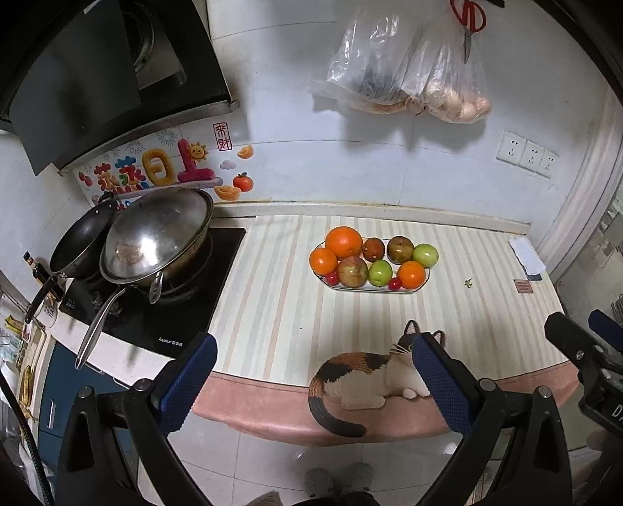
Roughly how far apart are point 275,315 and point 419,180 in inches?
19.86

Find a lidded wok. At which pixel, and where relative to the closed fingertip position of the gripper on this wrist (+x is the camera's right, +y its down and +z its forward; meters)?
[156,233], offset (-0.317, -0.095, 0.280)

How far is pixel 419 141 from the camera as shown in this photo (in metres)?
0.487

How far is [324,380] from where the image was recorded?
397 millimetres

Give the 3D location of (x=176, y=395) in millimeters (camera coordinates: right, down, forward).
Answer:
(-51, 50, 69)

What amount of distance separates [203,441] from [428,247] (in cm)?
130.5

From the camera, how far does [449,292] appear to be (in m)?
0.500

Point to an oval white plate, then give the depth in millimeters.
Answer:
(423, 285), 512 millimeters

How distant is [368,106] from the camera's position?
1.326ft

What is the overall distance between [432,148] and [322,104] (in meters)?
0.288

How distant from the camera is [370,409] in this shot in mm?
354

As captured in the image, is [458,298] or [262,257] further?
[262,257]

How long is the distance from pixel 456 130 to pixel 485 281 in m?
0.394

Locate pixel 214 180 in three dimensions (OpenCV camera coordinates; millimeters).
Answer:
(-290, -244, 635)

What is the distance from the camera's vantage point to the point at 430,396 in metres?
0.354

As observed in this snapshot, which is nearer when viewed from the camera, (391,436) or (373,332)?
(391,436)

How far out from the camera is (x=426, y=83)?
30.3cm

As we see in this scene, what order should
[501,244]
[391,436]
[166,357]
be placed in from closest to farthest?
[391,436] < [166,357] < [501,244]

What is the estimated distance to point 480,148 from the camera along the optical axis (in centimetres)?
45.7

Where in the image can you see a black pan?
(82, 242)

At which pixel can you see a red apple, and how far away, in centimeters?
(352, 271), 47.6 centimeters
